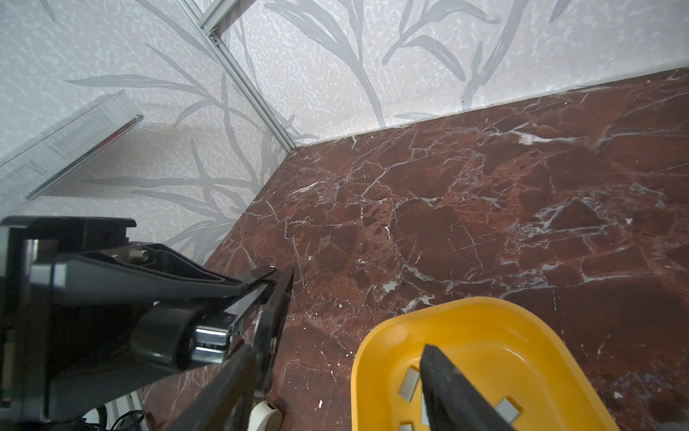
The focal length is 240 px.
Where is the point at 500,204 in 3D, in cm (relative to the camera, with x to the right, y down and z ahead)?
(22.0, -1.6, 32.4)

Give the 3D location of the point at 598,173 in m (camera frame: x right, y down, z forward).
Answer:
(0.308, -0.048, 0.284)

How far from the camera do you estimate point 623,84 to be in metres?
0.34

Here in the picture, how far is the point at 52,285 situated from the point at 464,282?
1.099 ft

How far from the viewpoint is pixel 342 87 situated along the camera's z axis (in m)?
0.63

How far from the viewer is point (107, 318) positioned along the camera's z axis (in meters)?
0.12

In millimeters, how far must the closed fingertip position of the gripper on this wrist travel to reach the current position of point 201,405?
46

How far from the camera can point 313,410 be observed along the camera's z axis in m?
0.29

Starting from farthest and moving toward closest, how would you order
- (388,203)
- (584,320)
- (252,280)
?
(388,203) → (584,320) → (252,280)

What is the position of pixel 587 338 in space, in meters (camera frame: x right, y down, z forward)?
(0.216, 0.097, 0.208)

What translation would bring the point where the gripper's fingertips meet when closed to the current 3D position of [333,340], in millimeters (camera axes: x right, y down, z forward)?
(-1, 106, 234)

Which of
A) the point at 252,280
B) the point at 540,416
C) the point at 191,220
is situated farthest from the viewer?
the point at 191,220

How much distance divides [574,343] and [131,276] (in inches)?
12.94

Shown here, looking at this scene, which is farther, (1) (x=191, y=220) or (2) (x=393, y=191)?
(1) (x=191, y=220)

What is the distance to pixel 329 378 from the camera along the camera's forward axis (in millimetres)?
301

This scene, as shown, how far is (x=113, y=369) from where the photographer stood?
0.12m

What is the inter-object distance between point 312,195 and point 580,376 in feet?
1.67

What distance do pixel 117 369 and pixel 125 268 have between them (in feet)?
0.14

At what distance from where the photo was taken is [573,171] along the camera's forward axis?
0.986 ft

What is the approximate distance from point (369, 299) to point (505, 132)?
335mm

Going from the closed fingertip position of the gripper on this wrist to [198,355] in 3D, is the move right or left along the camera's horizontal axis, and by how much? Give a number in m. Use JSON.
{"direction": "left", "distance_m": 0.062}

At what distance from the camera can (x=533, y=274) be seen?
0.26 m

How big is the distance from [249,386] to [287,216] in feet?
1.70

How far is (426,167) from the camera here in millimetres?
443

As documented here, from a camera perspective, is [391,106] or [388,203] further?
[391,106]

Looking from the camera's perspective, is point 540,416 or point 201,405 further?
point 540,416

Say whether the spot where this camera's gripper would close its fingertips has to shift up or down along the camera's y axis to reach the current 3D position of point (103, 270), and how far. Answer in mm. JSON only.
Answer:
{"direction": "up", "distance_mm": 27}
